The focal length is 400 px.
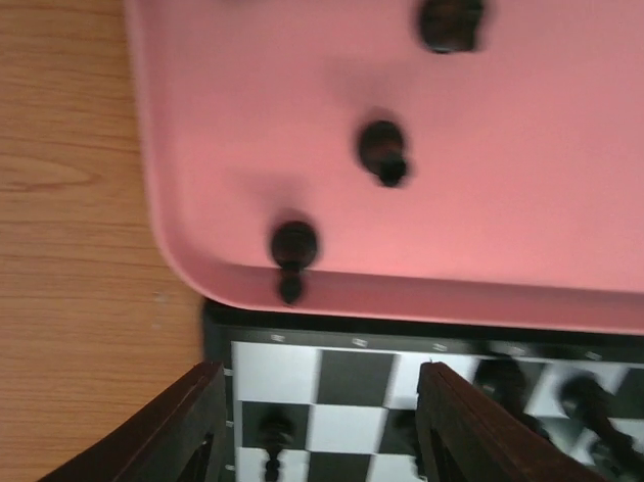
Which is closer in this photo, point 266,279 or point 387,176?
point 387,176

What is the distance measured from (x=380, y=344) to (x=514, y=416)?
5.5 cm

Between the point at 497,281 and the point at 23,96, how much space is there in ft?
0.594

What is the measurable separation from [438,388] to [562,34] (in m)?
0.111

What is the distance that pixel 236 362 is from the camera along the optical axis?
15.9cm

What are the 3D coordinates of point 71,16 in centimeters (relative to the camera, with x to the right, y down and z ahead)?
(-7.5, -6.7, 11.8)

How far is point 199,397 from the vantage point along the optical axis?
0.076m

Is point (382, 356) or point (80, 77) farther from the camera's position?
point (382, 356)

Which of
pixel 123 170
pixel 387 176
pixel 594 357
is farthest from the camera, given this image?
pixel 594 357

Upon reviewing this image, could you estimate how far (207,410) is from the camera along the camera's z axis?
81mm

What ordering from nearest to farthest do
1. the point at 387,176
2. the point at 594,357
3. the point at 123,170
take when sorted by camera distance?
the point at 387,176
the point at 123,170
the point at 594,357

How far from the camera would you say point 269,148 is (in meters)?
0.134

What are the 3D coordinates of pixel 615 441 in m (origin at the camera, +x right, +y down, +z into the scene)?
(0.108, 0.074, 0.145)

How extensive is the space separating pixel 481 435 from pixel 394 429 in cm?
13.1

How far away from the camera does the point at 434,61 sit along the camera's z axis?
0.123 metres

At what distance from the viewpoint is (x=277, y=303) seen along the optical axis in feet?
0.490

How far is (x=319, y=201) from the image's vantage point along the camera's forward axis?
0.143 meters

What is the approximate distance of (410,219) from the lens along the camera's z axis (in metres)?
0.147

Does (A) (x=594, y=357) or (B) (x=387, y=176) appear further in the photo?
(A) (x=594, y=357)

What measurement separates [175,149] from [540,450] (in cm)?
12.6

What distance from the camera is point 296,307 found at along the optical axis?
0.488ft

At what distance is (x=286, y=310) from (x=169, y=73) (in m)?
0.089

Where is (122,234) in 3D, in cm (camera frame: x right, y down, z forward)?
(-7.6, -0.3, 15.1)
